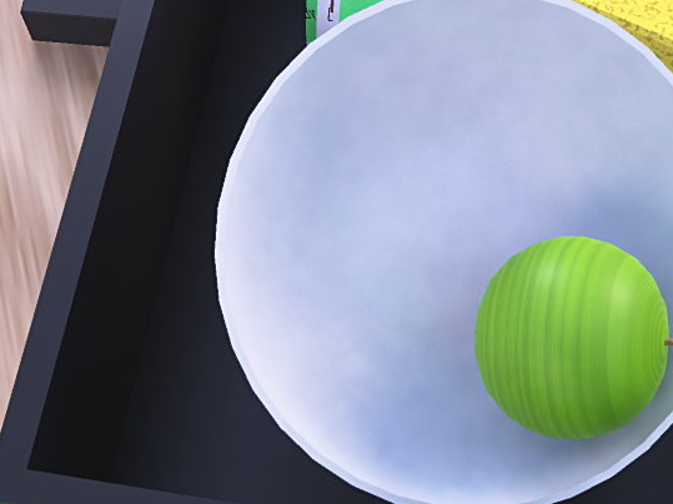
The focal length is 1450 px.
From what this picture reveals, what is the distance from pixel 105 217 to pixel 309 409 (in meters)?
0.12

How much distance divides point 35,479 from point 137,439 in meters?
0.13

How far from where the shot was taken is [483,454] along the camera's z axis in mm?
554

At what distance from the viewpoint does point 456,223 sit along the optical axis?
58.3 cm

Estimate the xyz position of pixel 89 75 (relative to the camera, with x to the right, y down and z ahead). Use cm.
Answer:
(-12.3, -8.8, 73.0)

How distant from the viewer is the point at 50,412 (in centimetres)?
53.8

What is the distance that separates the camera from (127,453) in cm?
64.2

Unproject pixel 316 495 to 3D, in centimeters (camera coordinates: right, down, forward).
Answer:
(-0.9, 10.6, 62.9)

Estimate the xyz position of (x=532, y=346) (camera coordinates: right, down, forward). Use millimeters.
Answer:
(68, 33, 503)

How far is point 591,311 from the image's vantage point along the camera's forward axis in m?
0.50

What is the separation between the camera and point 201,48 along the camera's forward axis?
2.280 feet

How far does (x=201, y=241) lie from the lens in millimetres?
684

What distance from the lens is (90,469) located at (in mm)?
603

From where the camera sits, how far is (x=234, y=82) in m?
0.72
